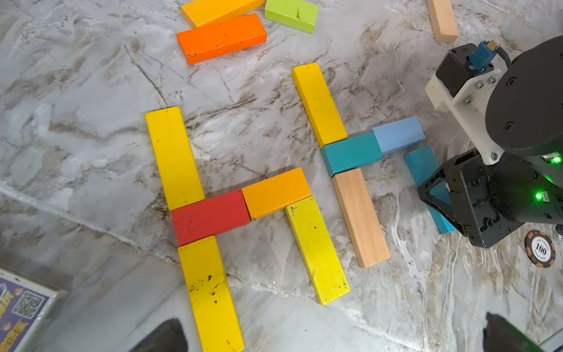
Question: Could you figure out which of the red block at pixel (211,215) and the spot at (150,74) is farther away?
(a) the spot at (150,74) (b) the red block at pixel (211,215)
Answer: a

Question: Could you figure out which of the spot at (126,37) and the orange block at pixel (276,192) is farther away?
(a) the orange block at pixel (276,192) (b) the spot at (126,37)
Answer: b

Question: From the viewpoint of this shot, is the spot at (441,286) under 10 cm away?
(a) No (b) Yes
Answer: a

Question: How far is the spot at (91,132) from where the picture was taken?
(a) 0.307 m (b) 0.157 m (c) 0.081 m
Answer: a

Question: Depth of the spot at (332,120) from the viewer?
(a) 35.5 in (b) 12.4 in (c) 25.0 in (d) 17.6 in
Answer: b

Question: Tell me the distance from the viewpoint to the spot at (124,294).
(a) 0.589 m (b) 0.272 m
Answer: b

